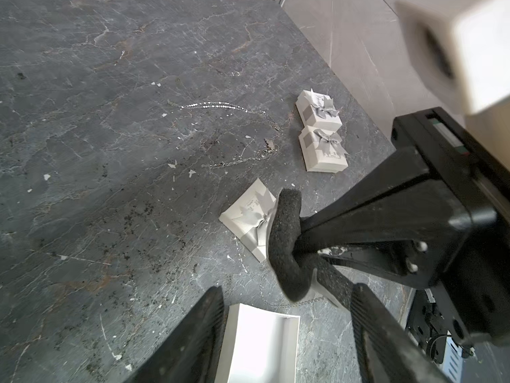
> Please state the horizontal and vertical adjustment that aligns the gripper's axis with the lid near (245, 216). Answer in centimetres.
5 centimetres to the left, 8 centimetres down.
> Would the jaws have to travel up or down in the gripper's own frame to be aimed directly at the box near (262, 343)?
Down.
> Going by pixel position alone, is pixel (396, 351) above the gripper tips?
No.
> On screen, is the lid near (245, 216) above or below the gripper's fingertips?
Above.
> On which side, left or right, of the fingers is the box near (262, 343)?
Left.
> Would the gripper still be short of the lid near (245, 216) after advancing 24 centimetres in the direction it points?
No.
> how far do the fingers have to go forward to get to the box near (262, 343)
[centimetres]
8 centimetres.
